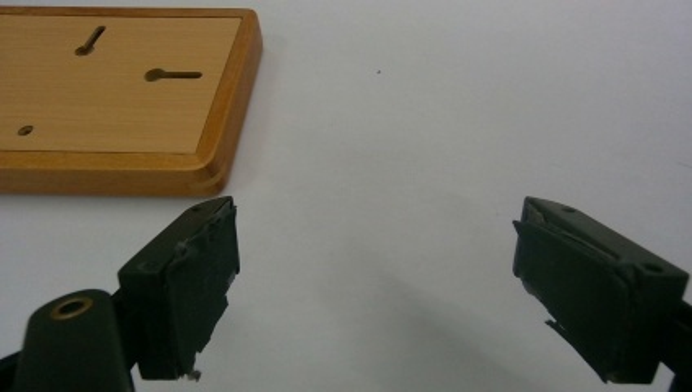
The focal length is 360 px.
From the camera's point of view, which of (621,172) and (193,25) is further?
(193,25)

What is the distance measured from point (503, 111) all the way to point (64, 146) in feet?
0.701

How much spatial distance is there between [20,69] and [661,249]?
1.026 ft

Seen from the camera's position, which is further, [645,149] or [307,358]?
[645,149]

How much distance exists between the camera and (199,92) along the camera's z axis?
16.7 centimetres

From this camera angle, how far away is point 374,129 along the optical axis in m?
0.187

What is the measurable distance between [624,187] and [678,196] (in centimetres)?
2.4

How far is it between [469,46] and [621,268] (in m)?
0.203

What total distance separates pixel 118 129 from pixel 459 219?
0.509 feet

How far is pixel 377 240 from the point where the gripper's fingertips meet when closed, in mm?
42

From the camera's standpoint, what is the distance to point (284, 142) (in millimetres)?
181

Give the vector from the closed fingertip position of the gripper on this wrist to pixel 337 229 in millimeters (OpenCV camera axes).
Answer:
(-12, 8, 42)

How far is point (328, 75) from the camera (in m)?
0.211

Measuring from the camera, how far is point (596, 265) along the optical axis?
6.7 cm

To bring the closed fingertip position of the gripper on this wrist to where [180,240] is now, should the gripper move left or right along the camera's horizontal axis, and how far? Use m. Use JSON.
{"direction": "left", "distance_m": 0.042}

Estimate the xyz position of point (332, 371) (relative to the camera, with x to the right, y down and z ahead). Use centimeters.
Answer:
(-0.5, 6.2, 12.4)

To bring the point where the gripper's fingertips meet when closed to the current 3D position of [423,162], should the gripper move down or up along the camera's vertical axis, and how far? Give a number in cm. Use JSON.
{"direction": "up", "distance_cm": 2.3}

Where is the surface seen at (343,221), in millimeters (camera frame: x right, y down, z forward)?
(-1, 11, 157)

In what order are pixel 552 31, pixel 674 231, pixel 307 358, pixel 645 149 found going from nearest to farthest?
pixel 307 358
pixel 674 231
pixel 645 149
pixel 552 31

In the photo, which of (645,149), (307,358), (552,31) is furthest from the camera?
(552,31)

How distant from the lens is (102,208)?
0.158m

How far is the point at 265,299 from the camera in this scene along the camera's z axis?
13.7 cm

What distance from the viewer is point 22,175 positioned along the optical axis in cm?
14.7

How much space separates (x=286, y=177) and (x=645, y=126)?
0.196 metres

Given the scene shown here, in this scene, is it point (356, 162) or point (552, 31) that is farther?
point (552, 31)

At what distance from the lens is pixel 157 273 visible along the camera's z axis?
6.1 centimetres

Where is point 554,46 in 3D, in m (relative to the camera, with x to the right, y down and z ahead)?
(0.137, -0.098, 0.231)
